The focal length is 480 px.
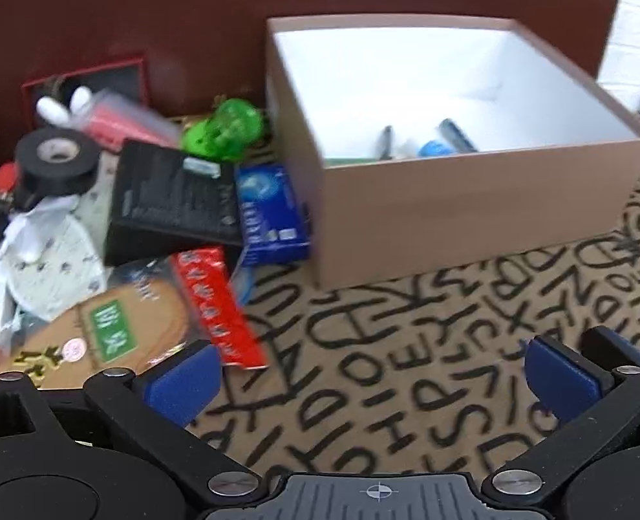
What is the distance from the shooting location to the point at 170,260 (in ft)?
1.043

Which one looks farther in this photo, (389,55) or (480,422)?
(389,55)

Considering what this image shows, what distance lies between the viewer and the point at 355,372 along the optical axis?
31.1 centimetres

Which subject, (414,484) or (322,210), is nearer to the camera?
(414,484)

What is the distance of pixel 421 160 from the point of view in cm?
28.7

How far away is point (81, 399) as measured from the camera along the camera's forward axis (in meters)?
0.090

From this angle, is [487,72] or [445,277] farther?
[487,72]

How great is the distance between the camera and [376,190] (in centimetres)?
29.9

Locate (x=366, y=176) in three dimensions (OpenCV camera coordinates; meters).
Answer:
(0.028, -0.050, 0.288)

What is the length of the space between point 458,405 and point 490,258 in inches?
5.78

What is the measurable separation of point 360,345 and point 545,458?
265 millimetres

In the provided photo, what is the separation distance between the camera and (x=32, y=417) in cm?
7.5

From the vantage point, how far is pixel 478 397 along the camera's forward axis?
0.298 metres

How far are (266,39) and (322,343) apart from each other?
1.067ft

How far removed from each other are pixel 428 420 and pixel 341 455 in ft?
0.198

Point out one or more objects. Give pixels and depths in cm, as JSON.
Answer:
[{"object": "blue packet", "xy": [269, 215], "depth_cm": 39.3}, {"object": "black tape roll", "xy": [57, 162], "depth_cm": 33.9}, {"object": "open brown cardboard box", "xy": [472, 209], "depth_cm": 33.5}, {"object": "brown snack pack", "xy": [110, 338], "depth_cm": 27.1}, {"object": "red packet", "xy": [214, 306], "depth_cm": 30.4}, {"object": "black box", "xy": [175, 202], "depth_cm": 33.6}]

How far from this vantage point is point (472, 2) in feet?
1.593

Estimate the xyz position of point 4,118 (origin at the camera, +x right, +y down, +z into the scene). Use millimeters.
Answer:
(-356, -147, 437)
